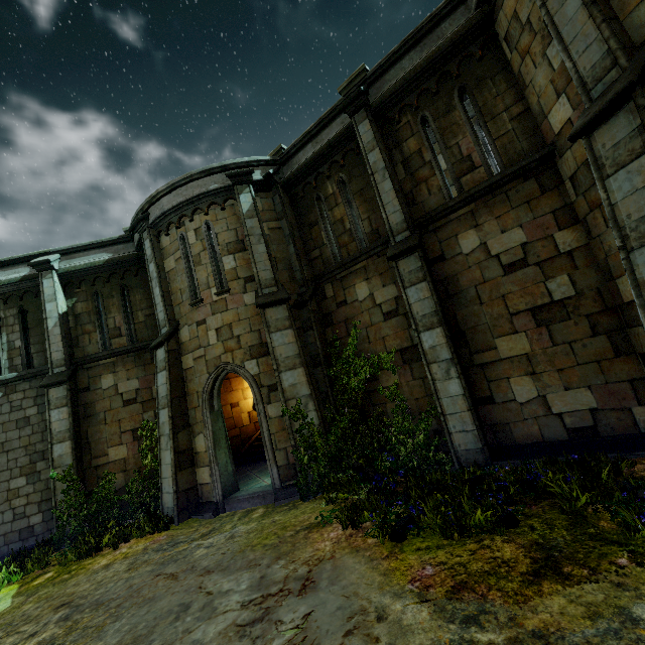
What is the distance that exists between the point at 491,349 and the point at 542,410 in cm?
152

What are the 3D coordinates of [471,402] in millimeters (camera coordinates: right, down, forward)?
(3162, 1704, 6859)

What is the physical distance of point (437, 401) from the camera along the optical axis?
7.29 meters

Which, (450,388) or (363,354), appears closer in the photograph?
(450,388)

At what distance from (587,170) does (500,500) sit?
5975 millimetres

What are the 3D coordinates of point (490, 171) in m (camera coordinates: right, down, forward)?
(3.84, -3.45, 7.38)

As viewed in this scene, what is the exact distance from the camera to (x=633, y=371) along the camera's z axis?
5691 mm

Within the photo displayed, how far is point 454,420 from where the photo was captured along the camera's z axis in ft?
23.2

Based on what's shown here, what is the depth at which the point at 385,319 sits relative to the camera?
8.84 m

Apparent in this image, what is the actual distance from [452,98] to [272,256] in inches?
251

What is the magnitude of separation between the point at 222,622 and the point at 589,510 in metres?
5.00

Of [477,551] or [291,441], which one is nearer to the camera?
[477,551]

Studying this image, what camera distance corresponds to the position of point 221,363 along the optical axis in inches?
384

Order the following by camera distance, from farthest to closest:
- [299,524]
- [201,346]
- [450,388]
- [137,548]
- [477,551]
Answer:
[201,346] > [137,548] > [450,388] > [299,524] > [477,551]

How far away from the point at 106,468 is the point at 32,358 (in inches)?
195

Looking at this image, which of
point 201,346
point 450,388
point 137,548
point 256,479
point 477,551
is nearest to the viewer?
point 477,551

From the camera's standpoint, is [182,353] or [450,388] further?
[182,353]

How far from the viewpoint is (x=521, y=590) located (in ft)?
10.8

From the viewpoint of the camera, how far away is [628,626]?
8.61 ft

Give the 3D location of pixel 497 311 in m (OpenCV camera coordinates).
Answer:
(3.85, -0.23, 7.11)

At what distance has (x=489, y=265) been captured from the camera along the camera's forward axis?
7.27 m

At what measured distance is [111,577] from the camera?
649 cm

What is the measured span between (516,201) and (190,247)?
939 centimetres
